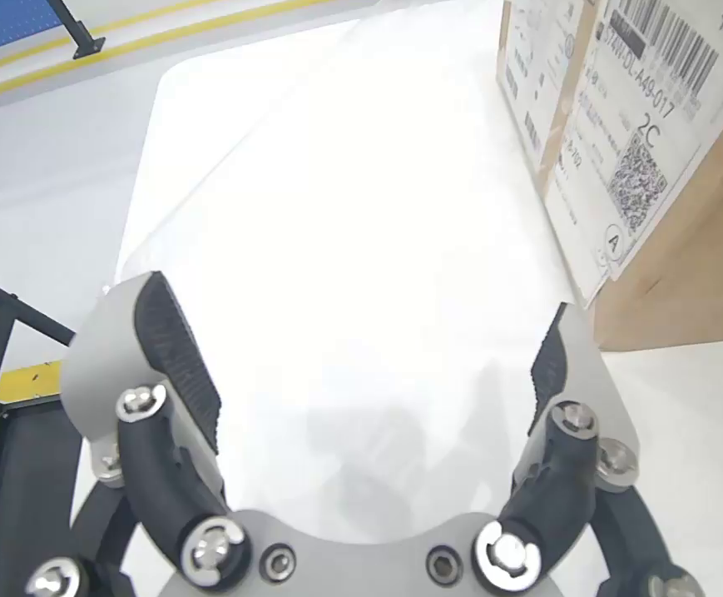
In camera coordinates, the point at (166, 510) has a depth of 67 millimetres.
In the depth comparison of the point at (397, 100) and the point at (576, 22), the closer one is the point at (576, 22).
Measured from the camera, the point at (643, 218) is 138 millimetres away.
Measured from the camera, the point at (317, 39) is 369 millimetres away.
Looking through the camera, the point at (222, 141) is about 315 millimetres away.
The segment joining the point at (529, 270) and the point at (222, 141) has a length of 253 millimetres.
The distance from the point at (643, 218) to the point at (576, 22) is 99 millimetres.
